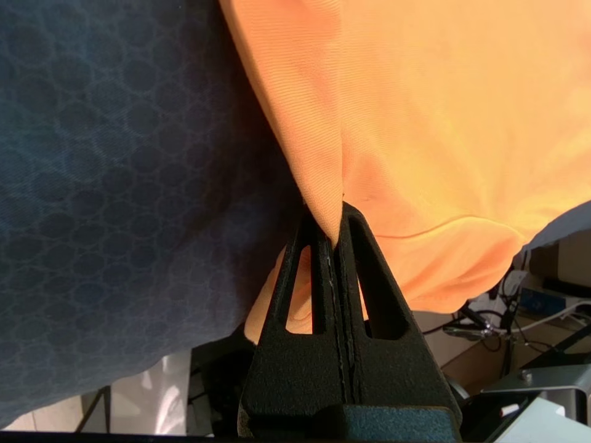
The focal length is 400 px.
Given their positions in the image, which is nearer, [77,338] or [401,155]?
[77,338]

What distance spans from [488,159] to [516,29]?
54 millimetres

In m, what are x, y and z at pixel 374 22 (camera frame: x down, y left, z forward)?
(-0.058, -0.023, 0.118)

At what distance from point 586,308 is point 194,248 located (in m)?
1.388

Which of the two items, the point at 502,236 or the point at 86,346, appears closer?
the point at 86,346

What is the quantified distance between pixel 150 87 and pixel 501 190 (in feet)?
0.563

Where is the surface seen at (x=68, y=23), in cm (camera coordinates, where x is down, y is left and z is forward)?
(-3.8, 4.4, 7.6)

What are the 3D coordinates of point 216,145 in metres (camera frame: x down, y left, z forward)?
(-0.019, 0.020, 0.103)

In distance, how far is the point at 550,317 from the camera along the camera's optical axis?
46.92 inches

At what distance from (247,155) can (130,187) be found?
34 mm

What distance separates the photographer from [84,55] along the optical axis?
3.11 inches

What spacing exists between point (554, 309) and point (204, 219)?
4.530 feet

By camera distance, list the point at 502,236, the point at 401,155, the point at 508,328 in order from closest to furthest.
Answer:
the point at 401,155, the point at 502,236, the point at 508,328

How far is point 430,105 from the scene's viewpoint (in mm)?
143

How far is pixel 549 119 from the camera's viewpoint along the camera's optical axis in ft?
0.663

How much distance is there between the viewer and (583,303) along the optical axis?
1168mm

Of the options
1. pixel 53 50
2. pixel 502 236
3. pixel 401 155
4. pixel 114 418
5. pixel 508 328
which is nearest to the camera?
pixel 53 50

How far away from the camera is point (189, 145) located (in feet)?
0.320

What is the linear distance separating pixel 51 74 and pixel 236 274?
0.077m

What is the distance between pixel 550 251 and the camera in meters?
1.235

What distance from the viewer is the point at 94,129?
0.274 feet

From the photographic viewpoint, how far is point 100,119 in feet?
0.274

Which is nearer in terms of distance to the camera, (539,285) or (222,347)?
(222,347)
